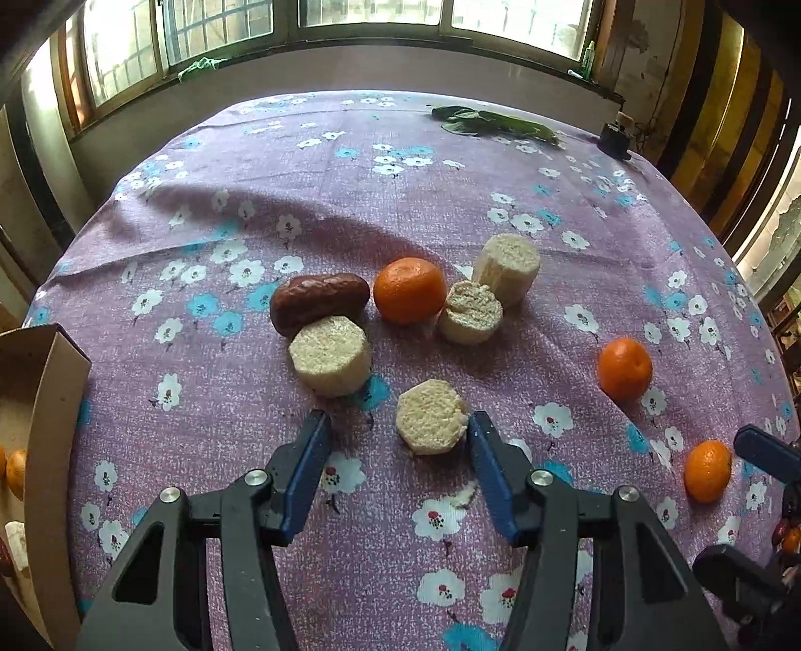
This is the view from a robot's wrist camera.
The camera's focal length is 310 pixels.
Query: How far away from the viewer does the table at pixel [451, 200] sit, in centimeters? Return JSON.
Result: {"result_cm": 22.3}
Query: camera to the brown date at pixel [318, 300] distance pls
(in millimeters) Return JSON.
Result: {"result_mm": 132}
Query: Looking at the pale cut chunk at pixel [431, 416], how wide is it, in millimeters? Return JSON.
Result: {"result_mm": 28}
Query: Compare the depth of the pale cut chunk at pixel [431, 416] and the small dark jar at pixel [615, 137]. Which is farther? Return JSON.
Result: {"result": "small dark jar"}
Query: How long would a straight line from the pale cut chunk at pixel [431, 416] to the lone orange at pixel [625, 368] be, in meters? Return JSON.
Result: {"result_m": 0.102}
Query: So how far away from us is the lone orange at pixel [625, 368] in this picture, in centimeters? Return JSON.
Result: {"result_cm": 12.4}
